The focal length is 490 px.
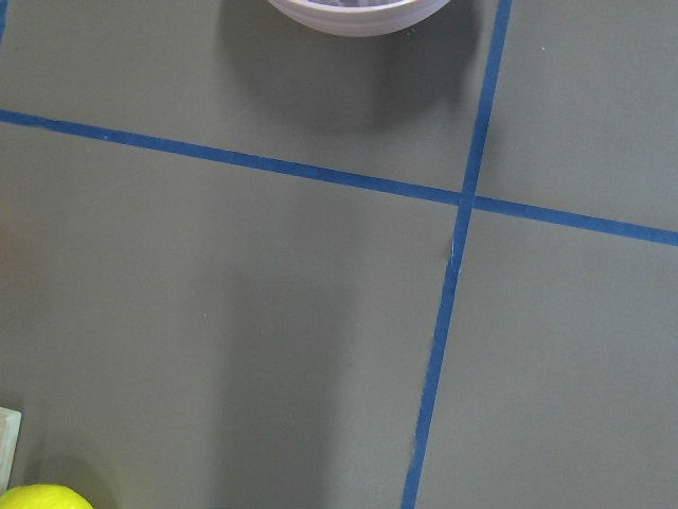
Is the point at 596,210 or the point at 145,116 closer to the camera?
the point at 596,210

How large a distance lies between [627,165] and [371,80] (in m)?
0.203

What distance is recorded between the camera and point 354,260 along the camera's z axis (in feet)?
1.226

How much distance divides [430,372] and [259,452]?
143 mm

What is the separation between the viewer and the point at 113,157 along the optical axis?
0.390 metres

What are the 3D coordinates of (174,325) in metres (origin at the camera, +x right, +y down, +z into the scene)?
(-0.129, 0.056, 0.380)

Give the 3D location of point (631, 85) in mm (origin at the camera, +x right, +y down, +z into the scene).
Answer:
(219, -126, 367)

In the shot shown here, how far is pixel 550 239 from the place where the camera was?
1.197 feet

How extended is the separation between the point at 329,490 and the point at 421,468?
0.070 meters

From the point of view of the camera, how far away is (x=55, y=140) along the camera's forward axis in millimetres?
394

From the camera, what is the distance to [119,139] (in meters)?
0.391

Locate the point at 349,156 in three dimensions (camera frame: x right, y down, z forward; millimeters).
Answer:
(7, -74, 378)

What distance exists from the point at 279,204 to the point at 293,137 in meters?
0.053

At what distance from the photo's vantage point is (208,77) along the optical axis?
0.389 meters

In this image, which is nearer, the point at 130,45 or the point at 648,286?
the point at 648,286

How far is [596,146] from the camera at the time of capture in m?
0.366

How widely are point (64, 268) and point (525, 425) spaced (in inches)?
14.74

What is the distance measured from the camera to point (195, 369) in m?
0.377

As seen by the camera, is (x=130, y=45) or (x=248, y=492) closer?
(x=248, y=492)

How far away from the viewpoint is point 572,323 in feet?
1.183

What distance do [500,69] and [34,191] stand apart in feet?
1.246
